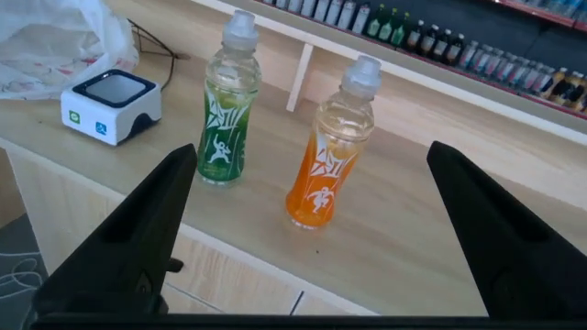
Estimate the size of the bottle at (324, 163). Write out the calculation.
True size ≈ 22.6 cm
Edges: (296, 224), (373, 58)
Size in the image = sqrt((373 - 296)^2 + (224 - 58)^2) = 183 px
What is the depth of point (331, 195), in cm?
37.3
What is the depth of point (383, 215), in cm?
48.6
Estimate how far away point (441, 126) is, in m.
0.668
